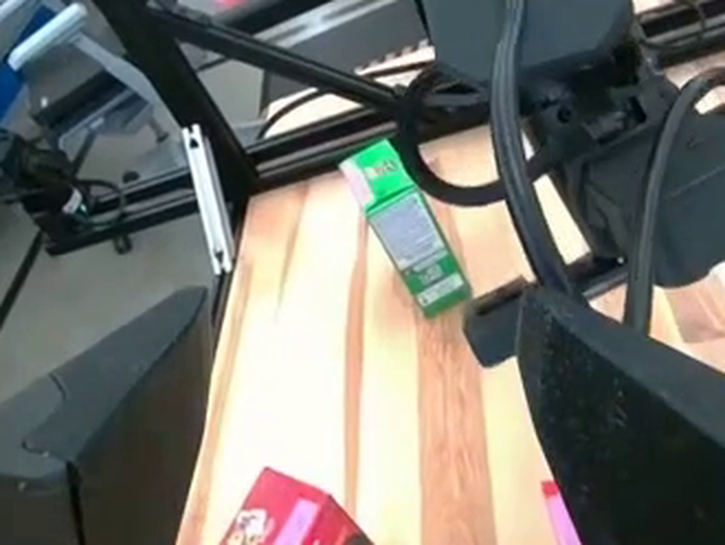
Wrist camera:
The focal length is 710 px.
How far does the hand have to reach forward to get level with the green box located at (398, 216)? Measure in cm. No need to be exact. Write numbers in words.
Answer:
Thirty-seven centimetres.
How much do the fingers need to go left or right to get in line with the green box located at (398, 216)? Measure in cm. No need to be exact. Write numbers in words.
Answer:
Six centimetres right.
